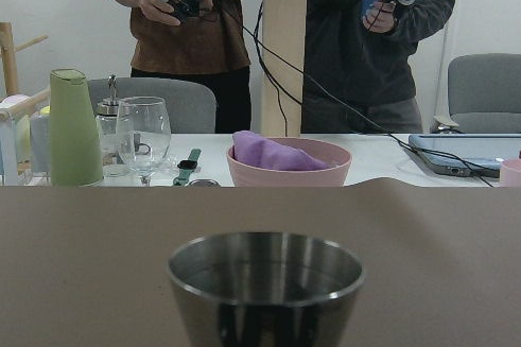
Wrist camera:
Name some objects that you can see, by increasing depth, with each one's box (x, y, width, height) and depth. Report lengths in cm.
- green vase: [49, 69, 54, 117]; 65.5 cm
- clear wine glass: [116, 97, 55, 89]; 65.9 cm
- pink bowl: [226, 137, 126, 50]; 72.1 cm
- purple cloth: [232, 131, 100, 40]; 78.7 cm
- gray office chair: [88, 77, 128, 57]; 131.0 cm

